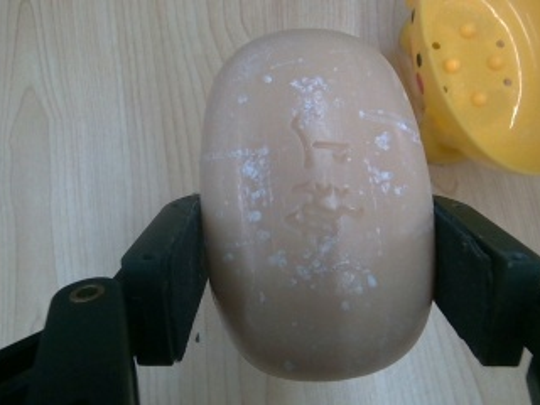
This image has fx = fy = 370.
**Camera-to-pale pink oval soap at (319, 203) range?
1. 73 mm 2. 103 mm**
1. 73 mm

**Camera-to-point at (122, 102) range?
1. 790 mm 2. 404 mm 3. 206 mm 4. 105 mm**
3. 206 mm

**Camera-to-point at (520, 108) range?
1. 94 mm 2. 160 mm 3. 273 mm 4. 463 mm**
2. 160 mm

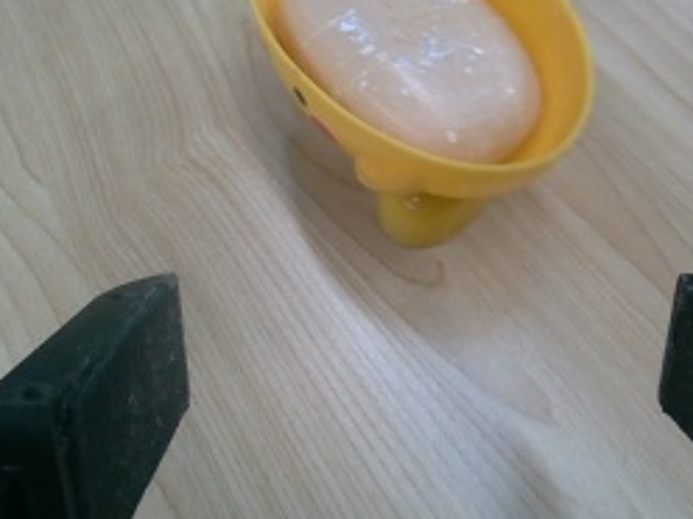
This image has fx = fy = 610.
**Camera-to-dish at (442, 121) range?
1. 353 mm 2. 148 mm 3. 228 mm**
2. 148 mm

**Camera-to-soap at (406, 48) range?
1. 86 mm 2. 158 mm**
2. 158 mm

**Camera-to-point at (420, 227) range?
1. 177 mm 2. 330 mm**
1. 177 mm

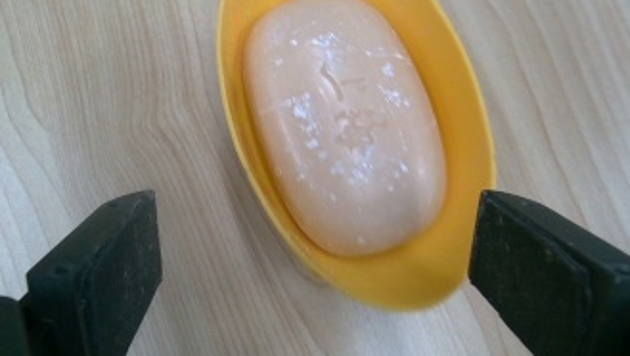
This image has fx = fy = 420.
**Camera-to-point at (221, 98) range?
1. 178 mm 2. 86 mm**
1. 178 mm

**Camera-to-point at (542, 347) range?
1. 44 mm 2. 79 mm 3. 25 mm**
2. 79 mm

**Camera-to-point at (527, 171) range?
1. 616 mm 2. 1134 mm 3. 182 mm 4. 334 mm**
3. 182 mm

